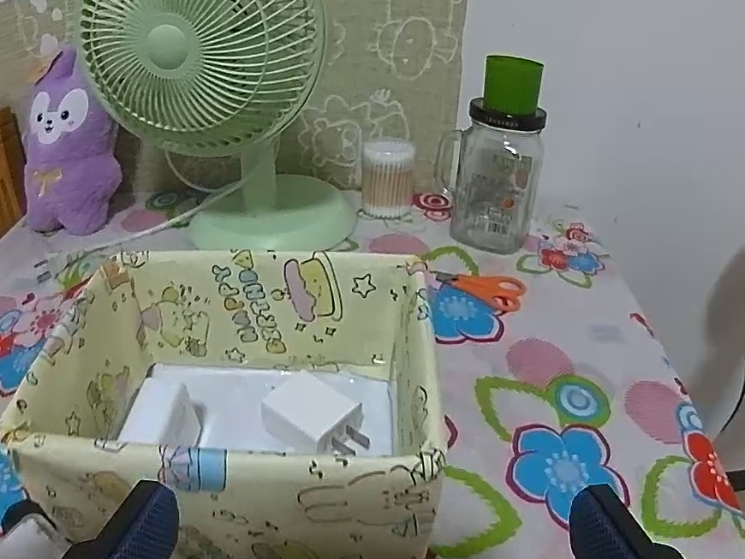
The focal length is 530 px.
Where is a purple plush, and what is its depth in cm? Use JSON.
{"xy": [65, 145], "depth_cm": 47.1}
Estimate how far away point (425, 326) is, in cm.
25.7
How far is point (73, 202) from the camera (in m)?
0.500
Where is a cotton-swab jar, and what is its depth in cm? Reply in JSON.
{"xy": [388, 179], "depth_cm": 52.7}
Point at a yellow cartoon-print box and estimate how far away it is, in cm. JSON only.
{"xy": [241, 496], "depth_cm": 19.8}
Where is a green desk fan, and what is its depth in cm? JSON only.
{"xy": [206, 68], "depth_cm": 32.7}
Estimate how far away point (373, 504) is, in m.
0.205
